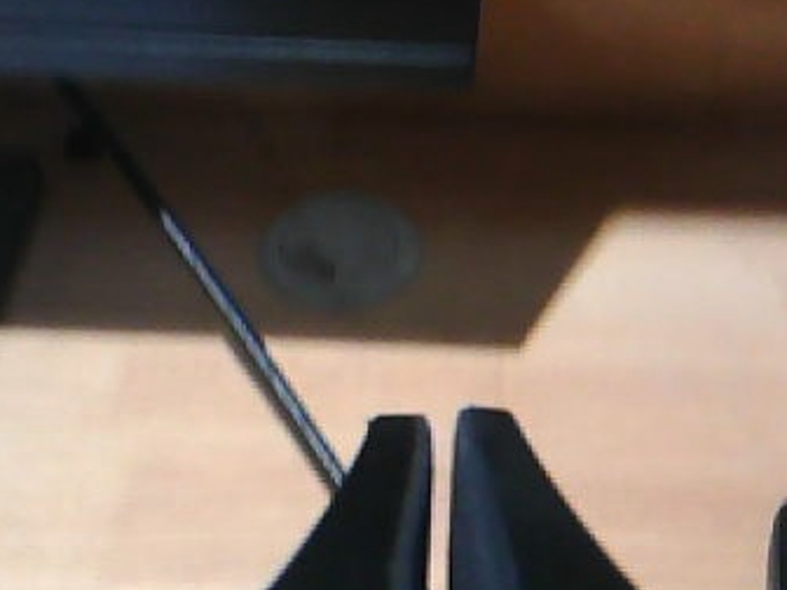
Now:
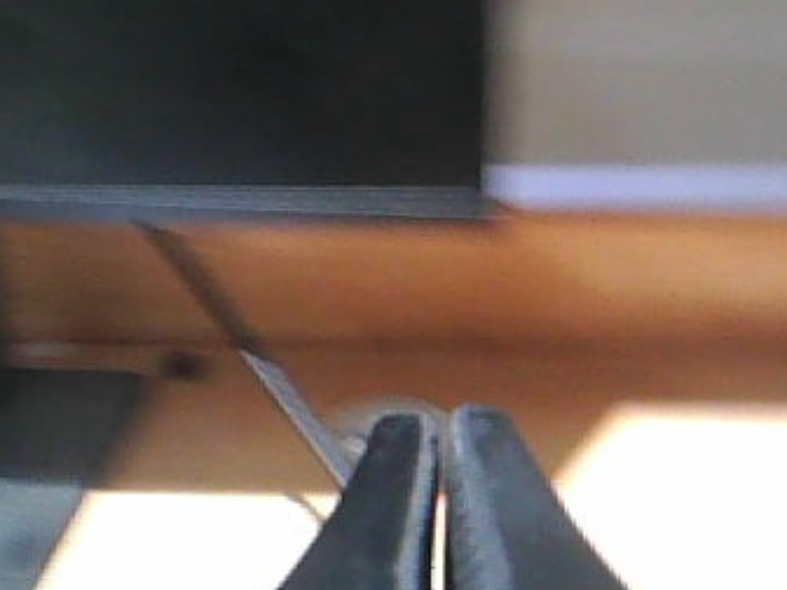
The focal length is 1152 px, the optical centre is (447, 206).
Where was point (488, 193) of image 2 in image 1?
[487, 44]
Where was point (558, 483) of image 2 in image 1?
[540, 322]
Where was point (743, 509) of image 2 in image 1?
[751, 364]
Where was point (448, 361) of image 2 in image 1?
[412, 146]
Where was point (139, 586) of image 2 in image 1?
[51, 473]
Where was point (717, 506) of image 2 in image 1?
[722, 360]
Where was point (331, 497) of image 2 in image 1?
[277, 344]
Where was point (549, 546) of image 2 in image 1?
on the gripper
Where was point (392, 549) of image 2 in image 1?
on the gripper
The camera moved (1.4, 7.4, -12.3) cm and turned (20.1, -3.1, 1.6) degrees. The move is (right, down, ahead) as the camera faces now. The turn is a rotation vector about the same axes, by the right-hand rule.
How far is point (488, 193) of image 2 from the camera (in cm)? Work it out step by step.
Same point in image 1: (487, 44)
Lens distortion: small
Without the rotation = (487, 44) rotated by (-20.1, 3.1, -1.6) degrees = (552, 451)
Shift in y = 451 − 193 = 258 px
Pixels from centre = 451 − 206 = 245 px
Depth = (focal length × move down − pixels from centre × move ahead) ÷ shift = (1152 × 7.4 − 245 × (-12.3)) ÷ 258 = (8524.8 − (-3013.5)) ÷ 258 = 11538.3 ÷ 258 = 44.7 cm
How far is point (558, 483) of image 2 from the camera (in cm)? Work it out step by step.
Same point in image 1: (540, 322)
Lens distortion: small
Without the rotation = (540, 322) rotated by (-20.1, 3.1, -1.6) degrees = (627, 762)
Shift in y = 762 − 483 = 279 px
Pixels from centre = 762 − 206 = 556 px
Depth = (focal length × move down − pixels from centre × move ahead) ÷ shift = (1152 × 7.4 − 556 × (-12.3)) ÷ 279 = (8524.8 − (-6838.8)) ÷ 279 = 15363.6 ÷ 279 = 55.1 cm
